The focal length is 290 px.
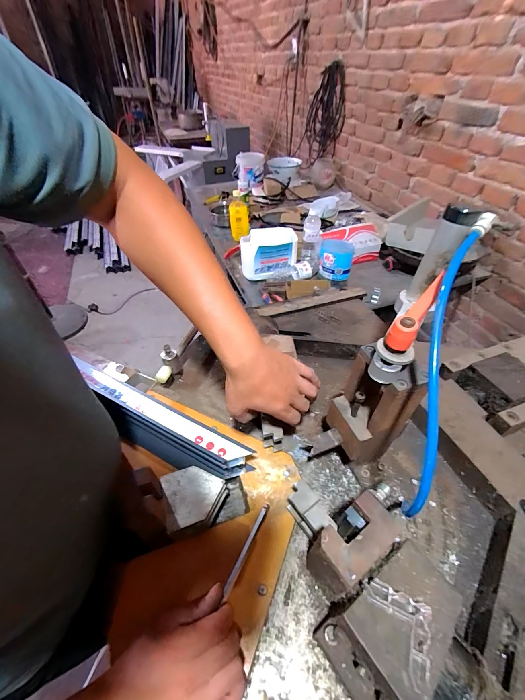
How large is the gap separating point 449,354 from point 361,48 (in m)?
2.010

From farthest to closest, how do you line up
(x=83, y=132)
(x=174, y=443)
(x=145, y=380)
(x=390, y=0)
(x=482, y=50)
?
1. (x=390, y=0)
2. (x=482, y=50)
3. (x=145, y=380)
4. (x=174, y=443)
5. (x=83, y=132)

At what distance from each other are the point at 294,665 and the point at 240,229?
145.1cm

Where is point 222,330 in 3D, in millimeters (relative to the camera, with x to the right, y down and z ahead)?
(-46, -22, 330)

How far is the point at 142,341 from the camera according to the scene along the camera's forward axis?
2191 mm

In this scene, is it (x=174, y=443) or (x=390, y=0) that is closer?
(x=174, y=443)

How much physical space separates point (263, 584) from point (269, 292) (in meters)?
0.865

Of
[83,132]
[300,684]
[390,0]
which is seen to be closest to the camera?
[83,132]

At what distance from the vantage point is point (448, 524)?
1.357ft

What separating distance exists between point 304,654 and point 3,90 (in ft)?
1.898

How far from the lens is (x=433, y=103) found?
1188mm

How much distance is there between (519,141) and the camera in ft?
3.164

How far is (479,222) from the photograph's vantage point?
0.302m

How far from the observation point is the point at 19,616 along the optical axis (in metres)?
0.275

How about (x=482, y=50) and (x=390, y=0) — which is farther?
(x=390, y=0)

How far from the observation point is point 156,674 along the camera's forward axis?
0.262m

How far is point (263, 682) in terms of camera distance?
305 mm

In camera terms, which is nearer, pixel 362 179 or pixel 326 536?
pixel 326 536

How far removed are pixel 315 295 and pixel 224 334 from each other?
0.454m

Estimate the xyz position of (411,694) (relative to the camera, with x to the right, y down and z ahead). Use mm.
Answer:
(122, 284, 238)

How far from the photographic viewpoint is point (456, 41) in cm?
103.3

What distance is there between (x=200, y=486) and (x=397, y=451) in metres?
0.327

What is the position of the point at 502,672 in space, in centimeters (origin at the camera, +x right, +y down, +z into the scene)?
(23.9, 32.2, 28.9)
